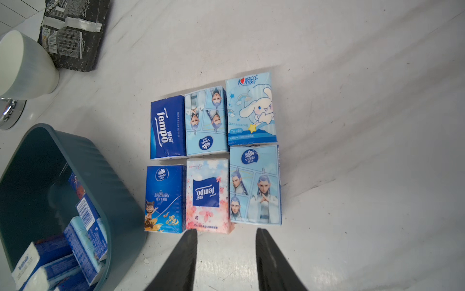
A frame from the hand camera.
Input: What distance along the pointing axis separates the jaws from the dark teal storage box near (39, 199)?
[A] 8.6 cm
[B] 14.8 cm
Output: B
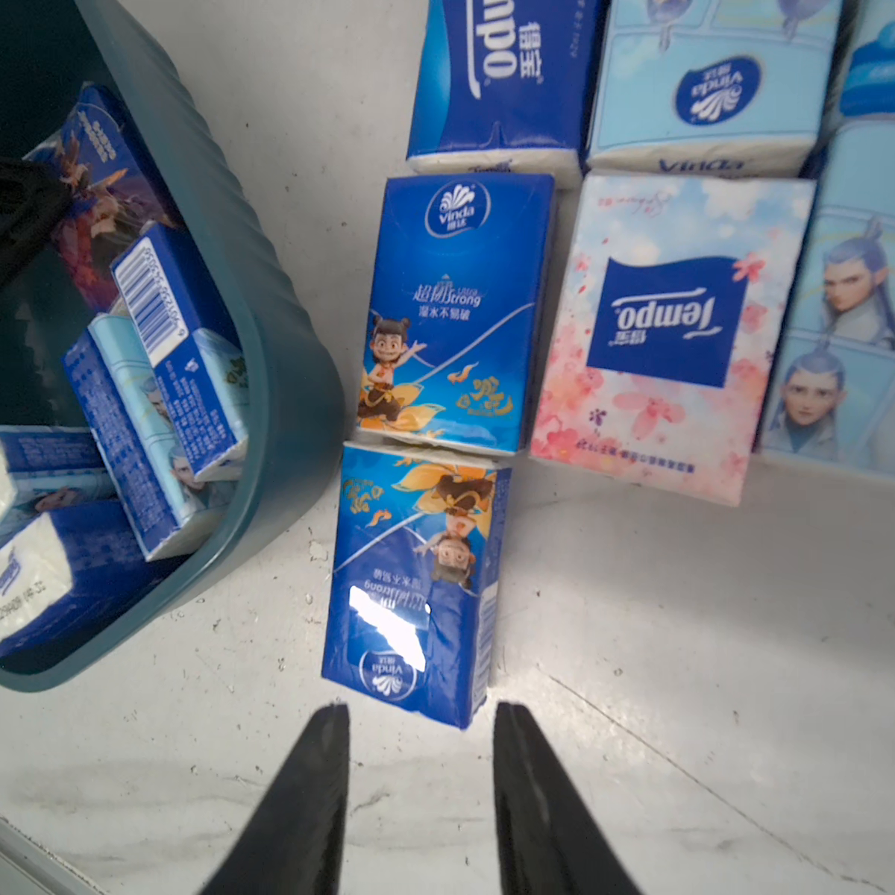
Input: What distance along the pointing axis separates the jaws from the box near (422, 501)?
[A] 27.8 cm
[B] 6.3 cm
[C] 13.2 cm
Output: B
